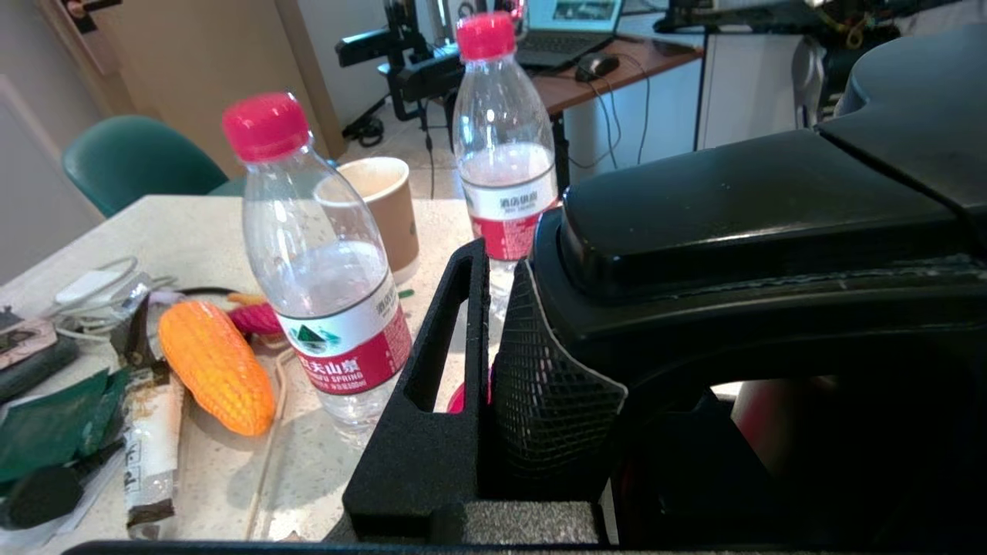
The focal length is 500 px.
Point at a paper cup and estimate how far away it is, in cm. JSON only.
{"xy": [375, 176], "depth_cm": 43.1}
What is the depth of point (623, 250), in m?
0.066
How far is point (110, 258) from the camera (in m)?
0.560
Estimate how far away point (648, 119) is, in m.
1.570
